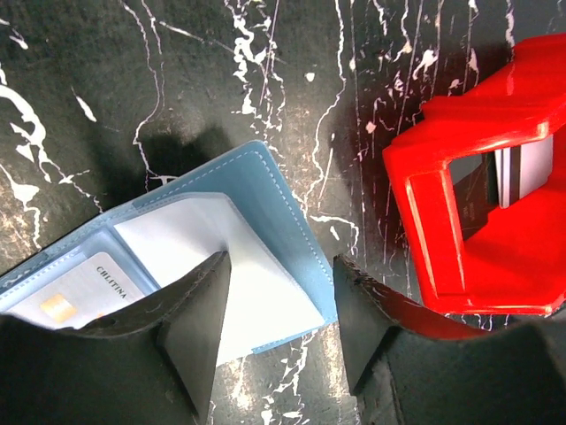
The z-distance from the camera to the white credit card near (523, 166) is 0.247 m.
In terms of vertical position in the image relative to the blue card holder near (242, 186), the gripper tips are further down.
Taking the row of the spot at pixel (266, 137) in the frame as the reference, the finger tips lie below it.
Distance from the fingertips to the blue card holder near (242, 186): 0.037 m.
